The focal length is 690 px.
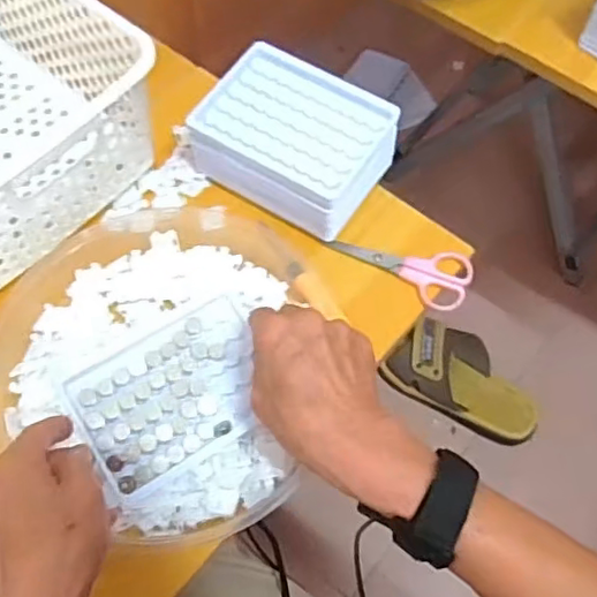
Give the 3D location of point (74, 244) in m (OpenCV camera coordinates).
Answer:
(-0.171, -0.040, 0.528)

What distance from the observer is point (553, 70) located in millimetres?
627

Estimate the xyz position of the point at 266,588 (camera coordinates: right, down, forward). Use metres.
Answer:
(-0.023, 0.212, 0.493)

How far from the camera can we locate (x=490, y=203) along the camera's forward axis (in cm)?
124.0

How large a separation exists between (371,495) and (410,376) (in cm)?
65.3

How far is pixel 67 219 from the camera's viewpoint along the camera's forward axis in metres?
0.526

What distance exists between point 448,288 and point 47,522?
1.060 feet

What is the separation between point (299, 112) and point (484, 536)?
0.331m

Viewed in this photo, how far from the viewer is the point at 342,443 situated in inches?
14.10

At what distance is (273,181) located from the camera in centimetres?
51.1

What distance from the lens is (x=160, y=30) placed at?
3.347 ft

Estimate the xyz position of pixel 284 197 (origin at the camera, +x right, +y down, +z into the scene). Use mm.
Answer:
(-11, -74, 515)

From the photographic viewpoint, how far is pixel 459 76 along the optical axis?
1.305 m

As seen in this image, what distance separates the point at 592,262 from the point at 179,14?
2.433 feet

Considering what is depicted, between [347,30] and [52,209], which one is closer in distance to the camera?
[52,209]

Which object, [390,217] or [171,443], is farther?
[390,217]

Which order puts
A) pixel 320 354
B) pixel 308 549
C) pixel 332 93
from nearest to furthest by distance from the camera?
pixel 320 354 < pixel 332 93 < pixel 308 549

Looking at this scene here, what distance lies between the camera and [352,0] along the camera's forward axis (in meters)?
1.177

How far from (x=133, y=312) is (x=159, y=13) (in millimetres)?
658

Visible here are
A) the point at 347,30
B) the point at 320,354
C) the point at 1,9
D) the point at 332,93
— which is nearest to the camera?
the point at 320,354

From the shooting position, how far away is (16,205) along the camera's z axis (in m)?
0.500

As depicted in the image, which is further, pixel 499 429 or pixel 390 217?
pixel 499 429

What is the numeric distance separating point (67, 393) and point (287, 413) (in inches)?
6.45
